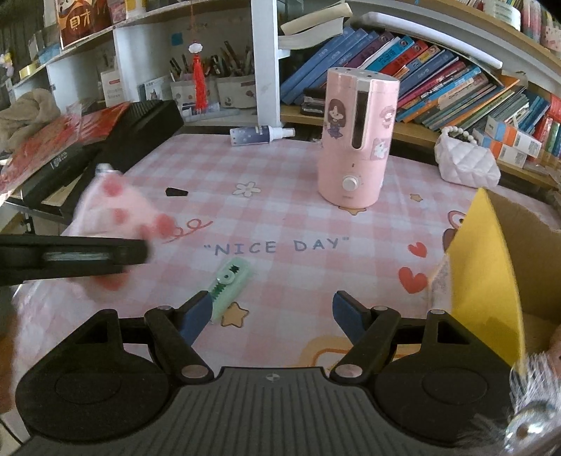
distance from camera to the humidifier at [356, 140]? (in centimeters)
I'd estimate 25.4 cm.
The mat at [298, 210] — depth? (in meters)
The depth is 0.316 m.
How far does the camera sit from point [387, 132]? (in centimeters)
25.3 cm.
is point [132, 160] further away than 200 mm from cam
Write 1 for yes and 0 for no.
1
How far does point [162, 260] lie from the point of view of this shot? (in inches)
10.3 in.
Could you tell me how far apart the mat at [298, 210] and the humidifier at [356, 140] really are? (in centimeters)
Just about 11.0 cm.
